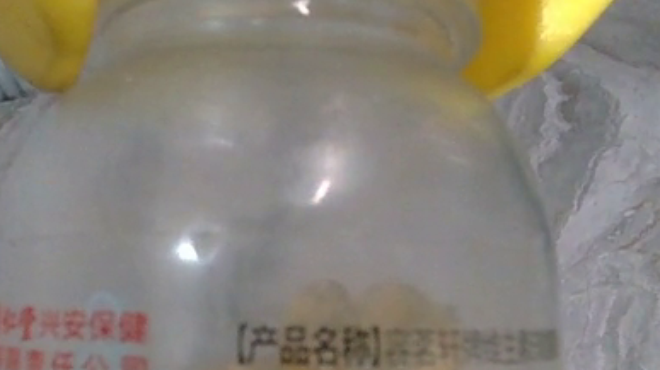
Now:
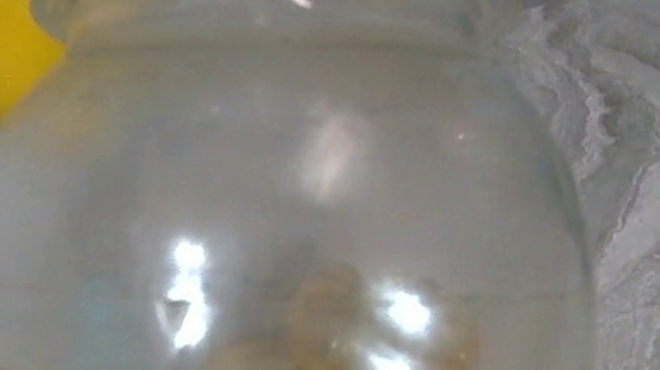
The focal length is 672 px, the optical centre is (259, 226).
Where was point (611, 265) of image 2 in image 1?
[566, 246]
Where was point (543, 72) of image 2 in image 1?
hidden
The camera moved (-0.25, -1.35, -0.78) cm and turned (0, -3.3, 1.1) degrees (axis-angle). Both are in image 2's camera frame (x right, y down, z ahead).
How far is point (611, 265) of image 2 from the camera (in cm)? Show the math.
Same point in image 1: (566, 246)
Lens distortion: small
With the camera's turn undone = (566, 246) rotated by (0, 3.3, -1.1) degrees = (614, 240)
Shift in y = 240 - 265 = -25 px
Pixels from centre = 240 - 226 = 14 px
Depth = (focal length * move down - pixels from centre * move ahead) / shift = (672 * (-1.35) - 14 * (-0.78)) / (-25) = (-907.2 - (-10.92)) / (-25) = -896.28 / (-25) = 35.9 cm
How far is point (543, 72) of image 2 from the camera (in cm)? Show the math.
Same point in image 1: hidden, so can't triangulate
Estimated depth ~ 50.4 cm
